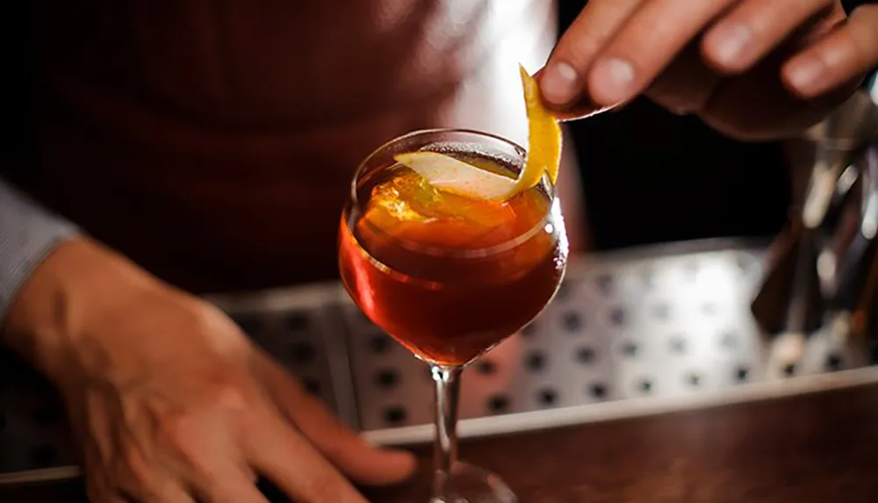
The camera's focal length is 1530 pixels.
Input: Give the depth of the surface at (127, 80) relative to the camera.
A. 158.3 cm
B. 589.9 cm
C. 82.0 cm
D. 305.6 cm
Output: C
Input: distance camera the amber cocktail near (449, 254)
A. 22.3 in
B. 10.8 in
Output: A
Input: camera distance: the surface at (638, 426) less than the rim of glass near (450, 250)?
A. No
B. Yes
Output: A
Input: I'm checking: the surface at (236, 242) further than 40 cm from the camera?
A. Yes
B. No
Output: A
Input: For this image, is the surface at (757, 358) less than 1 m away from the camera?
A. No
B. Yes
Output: B
